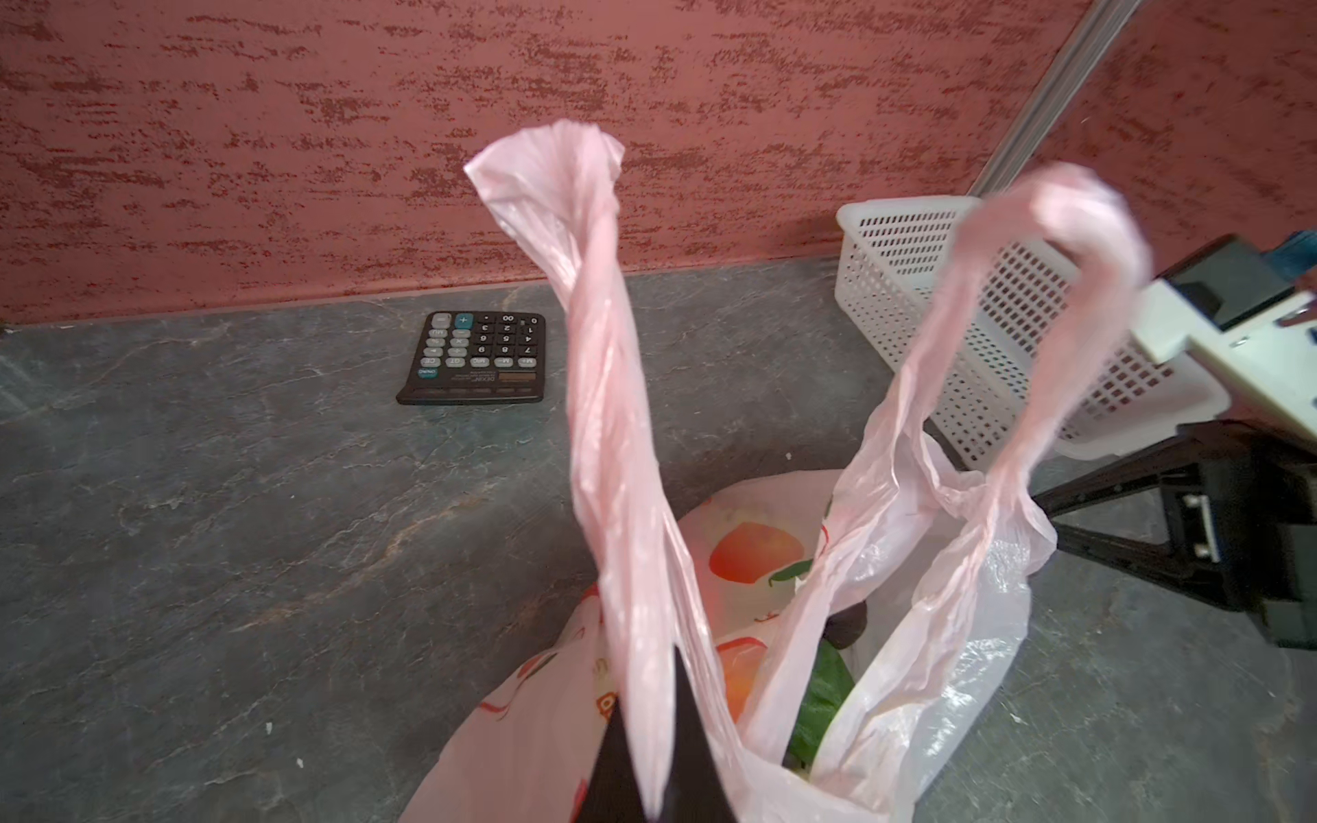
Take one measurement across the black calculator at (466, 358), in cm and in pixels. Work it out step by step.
True size ≈ 12.0 cm
Edge pixels: (413, 358), (544, 358)
Size in the image = 544 − 413 = 131 px
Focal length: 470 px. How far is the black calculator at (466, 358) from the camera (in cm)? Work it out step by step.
Depth = focal length × true size ÷ size in the image = 470 × 12.0 ÷ 131 = 43.1 cm
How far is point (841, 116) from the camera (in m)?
0.550
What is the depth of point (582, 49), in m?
0.414
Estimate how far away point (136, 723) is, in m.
0.270
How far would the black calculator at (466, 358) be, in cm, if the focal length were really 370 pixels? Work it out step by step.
Depth = focal length × true size ÷ size in the image = 370 × 12.0 ÷ 131 = 33.9 cm
